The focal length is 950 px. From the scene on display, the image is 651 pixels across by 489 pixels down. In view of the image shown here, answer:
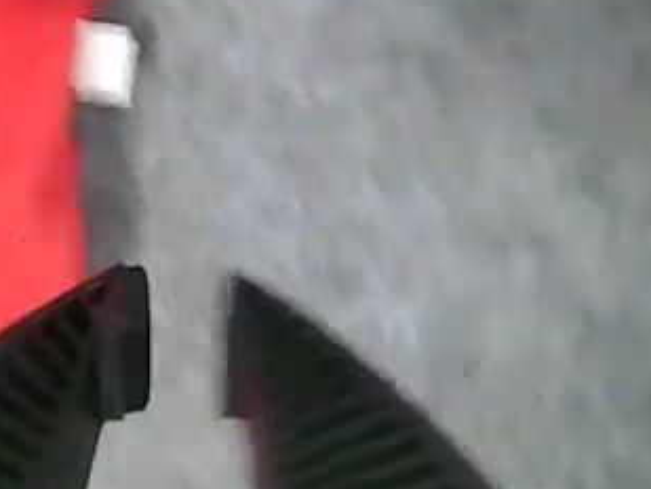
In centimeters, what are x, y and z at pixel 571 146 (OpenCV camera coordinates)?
(5.7, -2.3, 22.7)

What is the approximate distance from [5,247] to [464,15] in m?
0.114

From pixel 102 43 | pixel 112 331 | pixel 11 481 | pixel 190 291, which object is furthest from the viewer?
pixel 190 291

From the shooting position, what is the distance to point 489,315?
0.792ft

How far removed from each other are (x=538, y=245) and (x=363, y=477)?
14.9 cm

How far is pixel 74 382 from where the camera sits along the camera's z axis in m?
0.108

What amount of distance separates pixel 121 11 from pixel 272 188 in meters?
0.054

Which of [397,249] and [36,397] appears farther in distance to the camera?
[397,249]

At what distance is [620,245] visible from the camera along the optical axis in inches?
9.38

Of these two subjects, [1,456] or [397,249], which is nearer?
[1,456]

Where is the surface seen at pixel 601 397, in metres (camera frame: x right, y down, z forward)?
(0.068, 0.037, 0.253)

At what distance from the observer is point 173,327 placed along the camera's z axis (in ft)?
0.765

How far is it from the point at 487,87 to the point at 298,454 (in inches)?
5.47

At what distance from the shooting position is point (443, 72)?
0.217 meters

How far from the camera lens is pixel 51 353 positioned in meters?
0.112

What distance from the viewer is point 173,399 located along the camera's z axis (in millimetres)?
240

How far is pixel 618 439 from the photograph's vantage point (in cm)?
25.8

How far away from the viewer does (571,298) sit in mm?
242

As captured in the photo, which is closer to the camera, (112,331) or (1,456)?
(1,456)

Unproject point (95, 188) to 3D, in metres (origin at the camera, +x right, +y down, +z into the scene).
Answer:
(-0.053, -0.013, 0.218)

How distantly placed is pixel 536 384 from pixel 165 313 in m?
0.094

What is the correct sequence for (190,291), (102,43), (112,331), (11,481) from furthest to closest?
1. (190,291)
2. (102,43)
3. (112,331)
4. (11,481)

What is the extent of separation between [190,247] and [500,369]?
0.273 ft
